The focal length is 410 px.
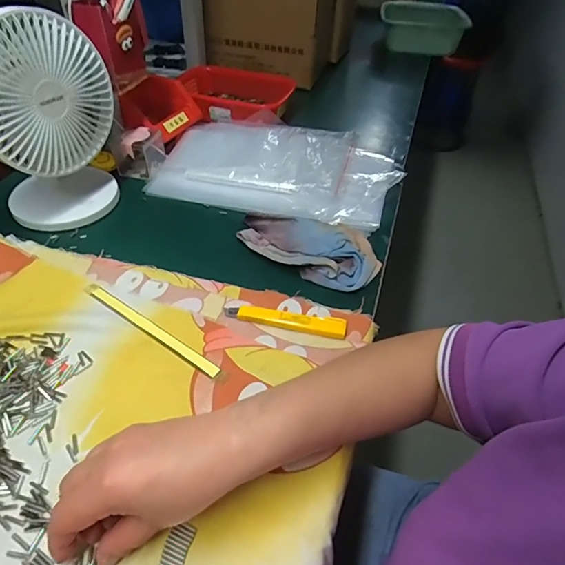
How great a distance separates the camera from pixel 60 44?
0.44 m

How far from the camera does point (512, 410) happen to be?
27.1cm

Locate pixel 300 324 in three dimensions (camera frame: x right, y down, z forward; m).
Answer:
(0.019, 0.044, 0.424)

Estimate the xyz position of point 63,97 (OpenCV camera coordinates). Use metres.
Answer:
(-0.245, -0.207, 0.459)

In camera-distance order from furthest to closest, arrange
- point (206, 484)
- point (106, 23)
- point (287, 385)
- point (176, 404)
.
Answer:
point (106, 23), point (176, 404), point (287, 385), point (206, 484)

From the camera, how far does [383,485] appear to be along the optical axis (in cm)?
56.4

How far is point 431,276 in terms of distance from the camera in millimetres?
1947

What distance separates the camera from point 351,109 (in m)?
0.99

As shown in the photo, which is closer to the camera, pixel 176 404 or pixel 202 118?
pixel 176 404

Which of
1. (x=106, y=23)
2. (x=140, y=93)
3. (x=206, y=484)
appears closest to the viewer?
(x=206, y=484)

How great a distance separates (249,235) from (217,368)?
0.658 ft

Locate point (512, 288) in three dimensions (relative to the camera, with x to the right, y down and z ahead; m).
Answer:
(1.068, 0.027, 1.903)

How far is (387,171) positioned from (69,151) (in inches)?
17.49

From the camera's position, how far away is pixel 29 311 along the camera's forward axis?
1.406ft

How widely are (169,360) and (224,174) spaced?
0.31 meters

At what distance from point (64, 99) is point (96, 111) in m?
0.06

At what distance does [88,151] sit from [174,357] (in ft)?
0.96

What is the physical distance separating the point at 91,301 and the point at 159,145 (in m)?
0.30

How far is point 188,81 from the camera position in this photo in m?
0.82

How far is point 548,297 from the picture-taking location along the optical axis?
6.181 ft

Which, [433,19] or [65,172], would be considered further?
[433,19]

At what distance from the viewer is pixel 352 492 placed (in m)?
0.57

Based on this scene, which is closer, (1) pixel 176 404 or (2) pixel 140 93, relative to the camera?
(1) pixel 176 404
